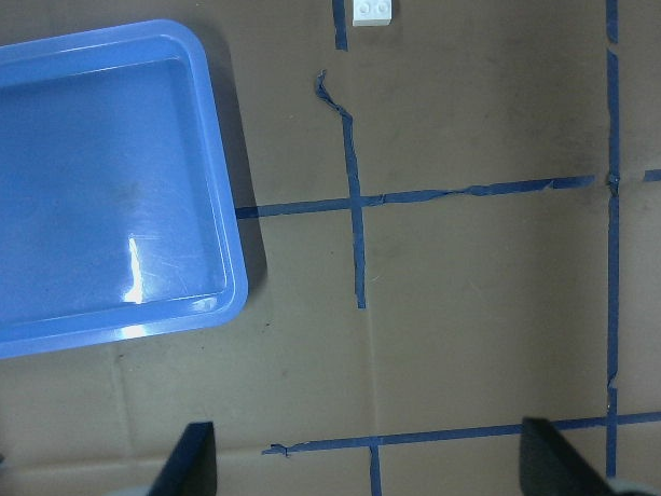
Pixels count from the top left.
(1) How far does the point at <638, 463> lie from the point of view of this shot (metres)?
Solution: roughly 0.505 m
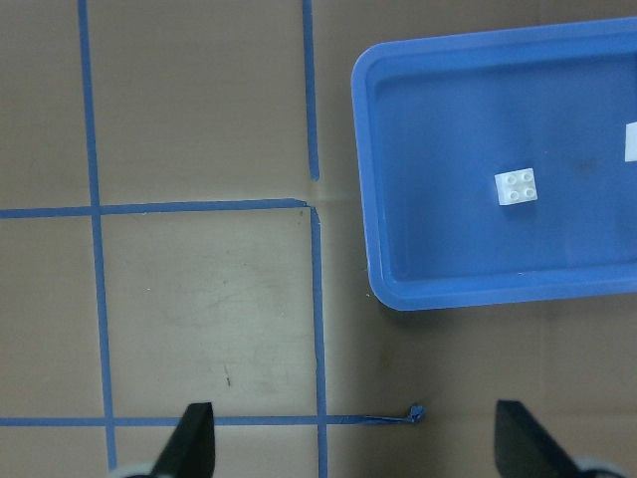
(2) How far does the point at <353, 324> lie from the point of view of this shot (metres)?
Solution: roughly 0.501 m
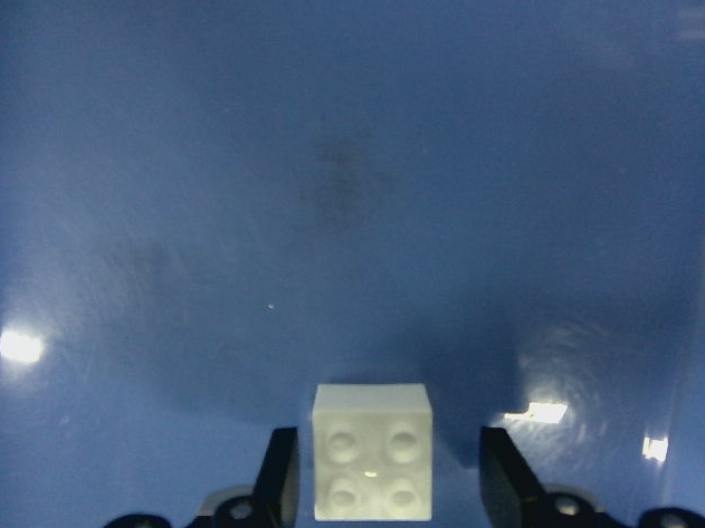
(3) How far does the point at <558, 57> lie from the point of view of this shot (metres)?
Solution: roughly 0.143 m
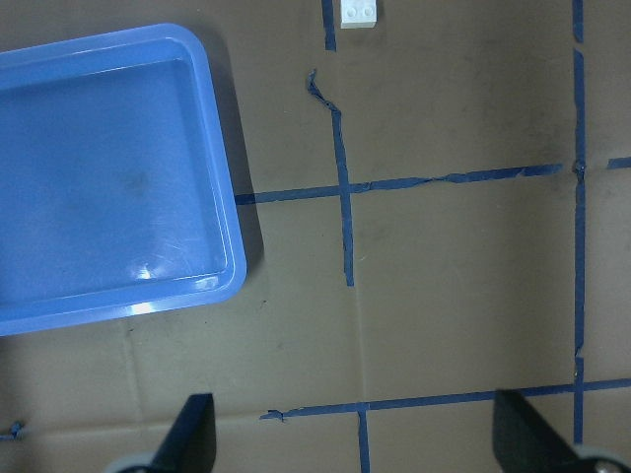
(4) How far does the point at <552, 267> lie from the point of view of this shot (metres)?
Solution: roughly 0.476 m
